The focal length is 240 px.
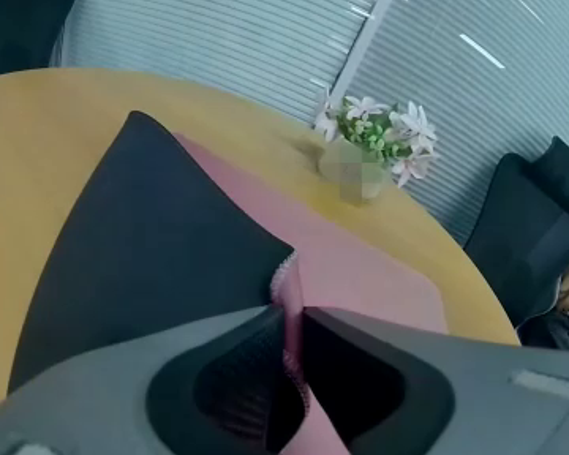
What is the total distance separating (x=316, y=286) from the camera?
21.6cm

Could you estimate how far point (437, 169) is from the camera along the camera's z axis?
0.70 meters

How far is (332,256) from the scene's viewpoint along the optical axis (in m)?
0.26

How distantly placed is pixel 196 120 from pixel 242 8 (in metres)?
0.44

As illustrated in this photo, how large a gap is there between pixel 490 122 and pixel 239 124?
0.77 metres

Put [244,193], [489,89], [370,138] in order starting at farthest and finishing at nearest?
[489,89]
[370,138]
[244,193]

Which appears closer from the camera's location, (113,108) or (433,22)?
(113,108)

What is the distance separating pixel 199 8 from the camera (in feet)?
1.65

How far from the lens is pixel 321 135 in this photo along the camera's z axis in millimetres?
643

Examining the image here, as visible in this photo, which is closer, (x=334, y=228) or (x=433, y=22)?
(x=334, y=228)

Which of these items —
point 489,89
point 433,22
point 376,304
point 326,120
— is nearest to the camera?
point 376,304

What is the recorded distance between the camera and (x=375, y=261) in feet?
0.93

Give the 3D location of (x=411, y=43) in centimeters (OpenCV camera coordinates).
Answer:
(35.7, -49.9, 49.1)

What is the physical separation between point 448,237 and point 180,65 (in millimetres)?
883

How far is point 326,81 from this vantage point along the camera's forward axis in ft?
1.98

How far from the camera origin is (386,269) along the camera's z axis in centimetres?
27.9

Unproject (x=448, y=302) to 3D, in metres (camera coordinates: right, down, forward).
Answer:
(0.218, 0.107, 0.283)

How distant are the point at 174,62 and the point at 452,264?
0.91 meters

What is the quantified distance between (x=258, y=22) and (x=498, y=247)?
1.06 meters

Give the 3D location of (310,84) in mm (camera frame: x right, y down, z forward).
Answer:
(76, -415, 613)

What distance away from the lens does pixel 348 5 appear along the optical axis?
1.514 ft

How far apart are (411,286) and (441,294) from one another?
6.3cm

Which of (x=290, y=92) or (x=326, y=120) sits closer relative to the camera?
(x=326, y=120)
